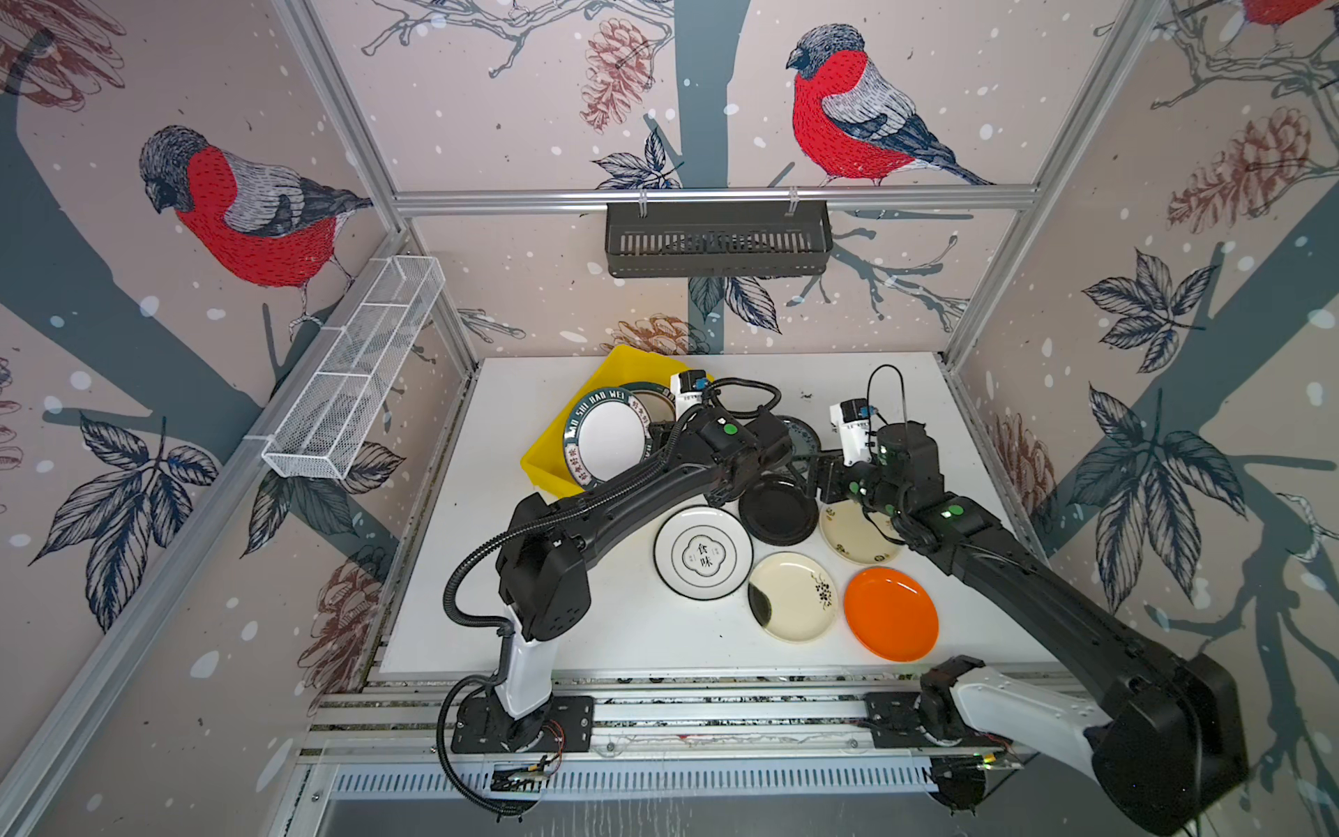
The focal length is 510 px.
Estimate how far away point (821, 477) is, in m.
0.722
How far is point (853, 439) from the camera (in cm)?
72.2
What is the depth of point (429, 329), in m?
1.142
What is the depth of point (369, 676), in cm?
81.4
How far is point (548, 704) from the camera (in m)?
0.654
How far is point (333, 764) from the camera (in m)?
0.723
